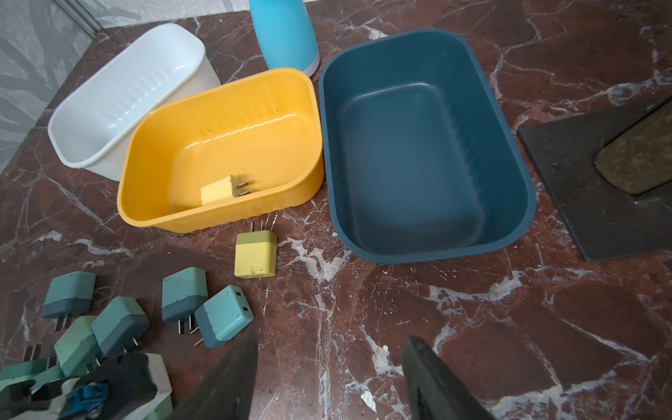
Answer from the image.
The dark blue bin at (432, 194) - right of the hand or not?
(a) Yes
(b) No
a
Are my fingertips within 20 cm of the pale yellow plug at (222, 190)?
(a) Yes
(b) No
b
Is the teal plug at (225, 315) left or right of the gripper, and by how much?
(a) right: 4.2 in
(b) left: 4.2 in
b
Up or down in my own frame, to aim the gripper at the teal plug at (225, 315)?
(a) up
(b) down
b
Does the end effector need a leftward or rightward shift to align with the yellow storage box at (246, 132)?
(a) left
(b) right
a
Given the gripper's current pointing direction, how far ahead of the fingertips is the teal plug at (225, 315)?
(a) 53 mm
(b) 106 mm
b
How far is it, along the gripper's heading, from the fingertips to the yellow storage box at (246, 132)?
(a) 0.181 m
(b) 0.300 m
b
